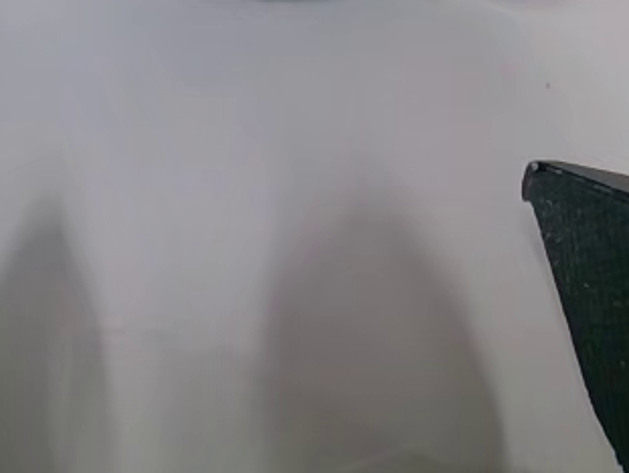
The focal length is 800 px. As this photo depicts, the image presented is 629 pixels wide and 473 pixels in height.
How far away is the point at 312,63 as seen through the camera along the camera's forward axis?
0.482 ft

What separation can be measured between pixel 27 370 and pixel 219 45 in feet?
0.237

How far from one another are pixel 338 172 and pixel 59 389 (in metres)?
0.057

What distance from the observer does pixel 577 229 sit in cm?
9.6

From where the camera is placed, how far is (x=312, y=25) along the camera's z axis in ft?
0.503

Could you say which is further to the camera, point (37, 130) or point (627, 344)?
point (37, 130)

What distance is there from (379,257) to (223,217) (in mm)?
24

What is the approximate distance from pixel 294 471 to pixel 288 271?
0.029m

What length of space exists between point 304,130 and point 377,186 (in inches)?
0.63

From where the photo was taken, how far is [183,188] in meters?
0.125

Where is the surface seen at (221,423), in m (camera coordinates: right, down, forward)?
(-0.012, 0.024, 0.105)

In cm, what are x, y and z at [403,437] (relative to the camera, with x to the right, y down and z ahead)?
(1.1, 2.6, 10.9)

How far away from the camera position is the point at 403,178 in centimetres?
13.4

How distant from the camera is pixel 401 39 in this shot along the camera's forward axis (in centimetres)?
15.4

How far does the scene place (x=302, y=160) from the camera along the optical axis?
13.3 cm

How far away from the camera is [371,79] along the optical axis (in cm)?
14.6

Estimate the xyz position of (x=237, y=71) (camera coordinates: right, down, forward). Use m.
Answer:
(-0.014, -0.030, 0.143)

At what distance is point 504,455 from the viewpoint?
0.110m

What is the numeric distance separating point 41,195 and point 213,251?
2.8 cm
